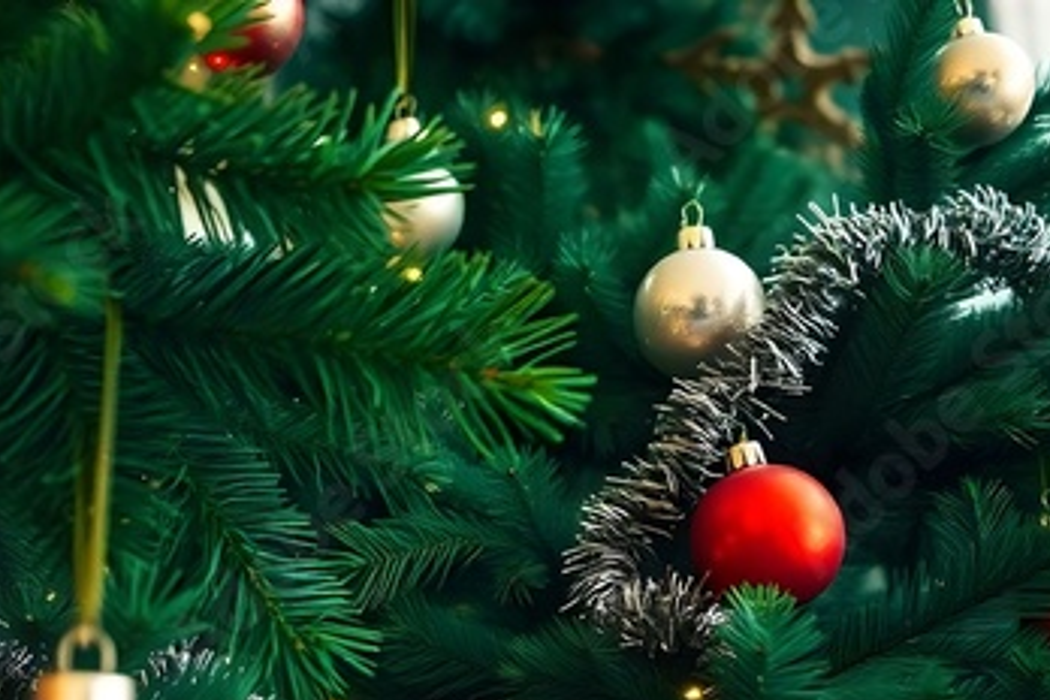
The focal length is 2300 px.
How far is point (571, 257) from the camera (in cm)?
91.5
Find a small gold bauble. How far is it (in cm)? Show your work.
Pixel: (695, 303)
Edge pixels: (656, 366), (728, 254)
Size in the image = sqrt((728 - 656)**2 + (366 - 254)**2) = 133 px
Physical size ~ 5.0 cm
Depth = focal length * physical size / size in the image = 2300 * 5.0 / 133 = 86.5 cm
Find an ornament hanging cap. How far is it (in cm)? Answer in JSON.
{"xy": [85, 695], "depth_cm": 51.8}
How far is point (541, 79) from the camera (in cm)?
118.4
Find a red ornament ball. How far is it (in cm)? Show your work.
Pixel: (770, 532)
Edge pixels: (695, 523), (843, 541)
Size in the image = sqrt((843 - 695)**2 + (541 - 523)**2) = 149 px
Physical size ~ 5.1 cm
Depth = focal length * physical size / size in the image = 2300 * 5.1 / 149 = 78.7 cm
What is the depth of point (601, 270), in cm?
92.0
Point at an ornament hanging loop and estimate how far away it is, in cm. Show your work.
Pixel: (98, 484)
Edge pixels: (82, 629), (116, 300)
Size in the image = sqrt((116 - 82)**2 + (629 - 300)**2) = 331 px
Physical size ~ 7.7 cm
Depth = focal length * physical size / size in the image = 2300 * 7.7 / 331 = 53.5 cm
